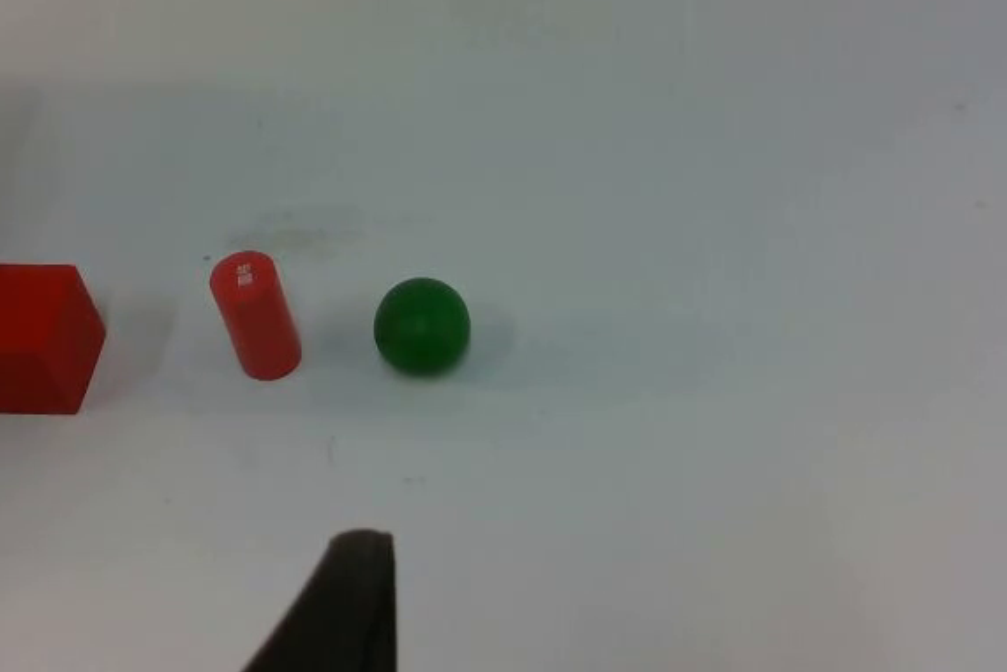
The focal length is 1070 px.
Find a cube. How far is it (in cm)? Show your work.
Location: (20, 337)
Edge pixels: (19, 265), (19, 413)
Span in pixels = 413 - 265 = 148 px
Real span ≈ 6.6 cm
Depth = focal length · real span / span in pixels = 1070 · 6.6 / 148 = 47.7 cm
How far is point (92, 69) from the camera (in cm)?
65.4
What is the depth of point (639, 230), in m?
0.535
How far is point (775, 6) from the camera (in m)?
0.647
